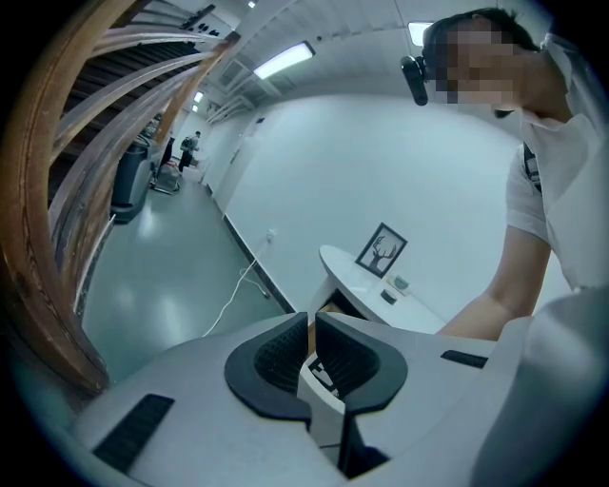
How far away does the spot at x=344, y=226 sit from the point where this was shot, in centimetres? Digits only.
97.9

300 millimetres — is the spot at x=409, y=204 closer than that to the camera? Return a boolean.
false

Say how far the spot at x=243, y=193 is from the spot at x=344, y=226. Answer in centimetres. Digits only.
156.4

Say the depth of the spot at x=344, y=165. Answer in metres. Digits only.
1.044

